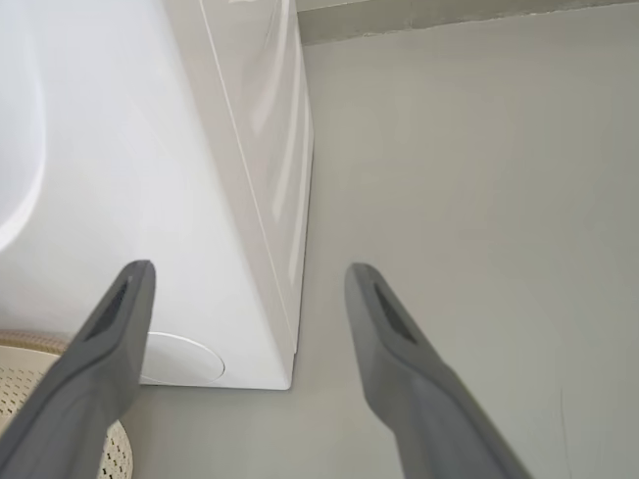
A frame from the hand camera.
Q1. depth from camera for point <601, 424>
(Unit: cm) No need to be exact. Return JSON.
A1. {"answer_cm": 43}

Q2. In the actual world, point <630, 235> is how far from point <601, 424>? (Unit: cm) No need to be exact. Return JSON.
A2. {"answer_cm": 21}

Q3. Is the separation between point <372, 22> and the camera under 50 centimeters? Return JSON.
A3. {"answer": false}

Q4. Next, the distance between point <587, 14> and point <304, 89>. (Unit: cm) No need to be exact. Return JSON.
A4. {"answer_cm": 54}

